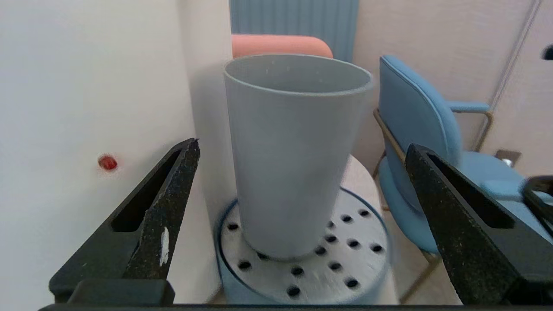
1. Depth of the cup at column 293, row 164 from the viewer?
149 mm.
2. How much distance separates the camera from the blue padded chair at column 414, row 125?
646 mm.
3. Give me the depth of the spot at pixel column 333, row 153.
150 mm.
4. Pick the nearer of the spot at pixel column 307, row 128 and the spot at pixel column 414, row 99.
The spot at pixel column 307, row 128.
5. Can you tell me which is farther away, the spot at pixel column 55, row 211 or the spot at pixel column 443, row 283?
The spot at pixel column 443, row 283.
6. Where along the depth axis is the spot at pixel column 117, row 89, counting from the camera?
117 mm.
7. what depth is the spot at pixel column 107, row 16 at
106 mm.
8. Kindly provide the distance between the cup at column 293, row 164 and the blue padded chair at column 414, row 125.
590 mm.
